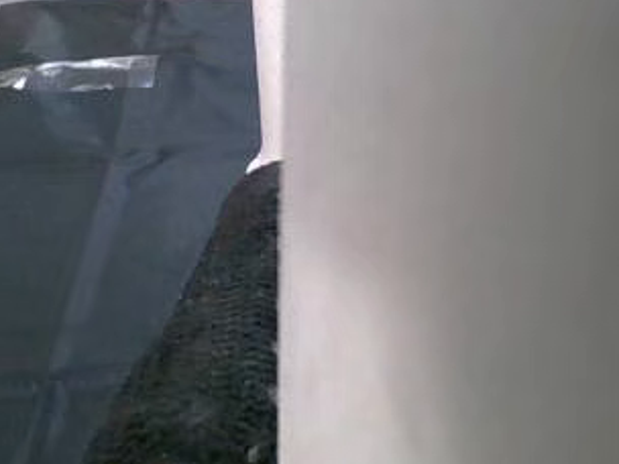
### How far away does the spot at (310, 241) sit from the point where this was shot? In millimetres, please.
Approximately 68 mm.

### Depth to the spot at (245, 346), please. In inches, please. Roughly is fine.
It's roughly 3 in from the lens.

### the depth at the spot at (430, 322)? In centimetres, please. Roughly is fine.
Around 6 cm.

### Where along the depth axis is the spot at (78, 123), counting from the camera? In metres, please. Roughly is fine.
That's 0.59 m.

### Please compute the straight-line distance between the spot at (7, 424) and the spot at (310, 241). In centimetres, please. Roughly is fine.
Around 32 cm.

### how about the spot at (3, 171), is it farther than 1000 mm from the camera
no

